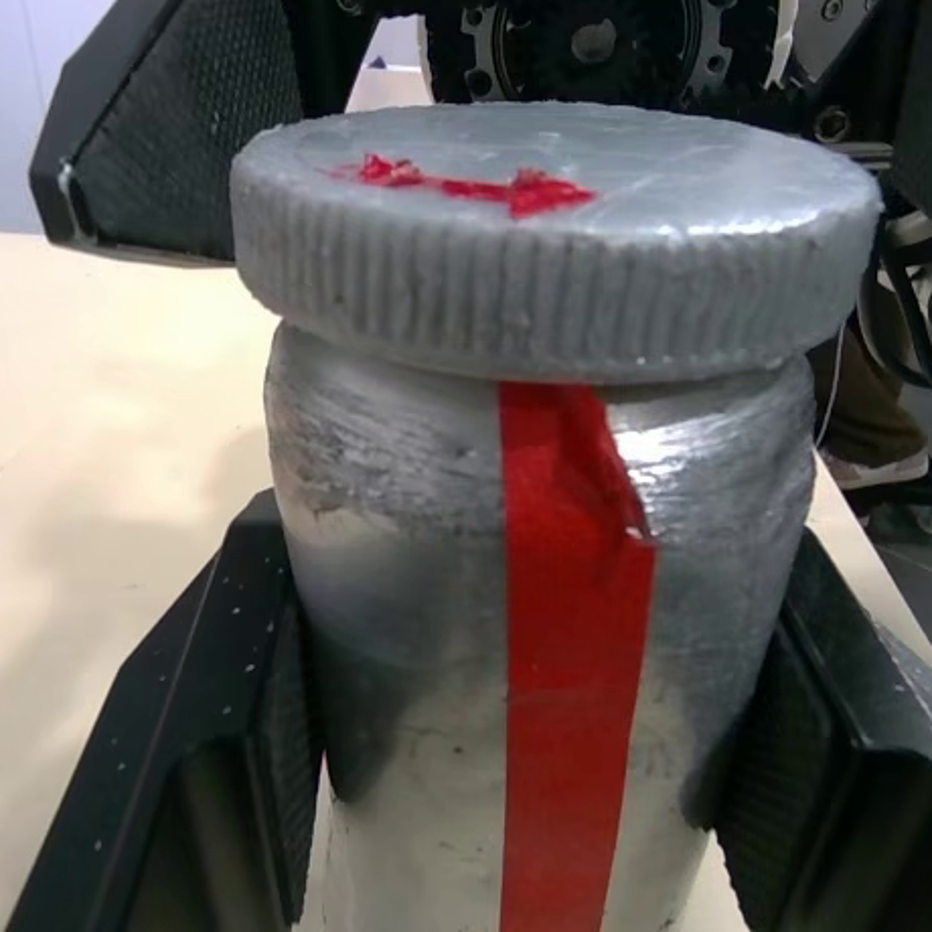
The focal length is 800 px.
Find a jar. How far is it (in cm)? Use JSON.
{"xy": [544, 649], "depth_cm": 5.8}
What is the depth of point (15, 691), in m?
0.253
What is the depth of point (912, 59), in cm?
8.8
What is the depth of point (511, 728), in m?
0.061
